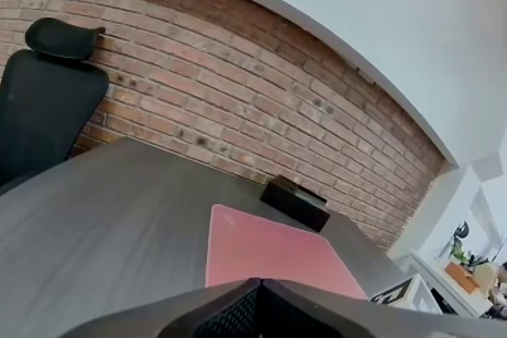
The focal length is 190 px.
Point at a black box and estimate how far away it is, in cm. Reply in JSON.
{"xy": [284, 194], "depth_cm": 66.3}
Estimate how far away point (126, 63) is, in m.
0.562
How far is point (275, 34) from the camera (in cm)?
62.2
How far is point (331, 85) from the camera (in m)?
0.738
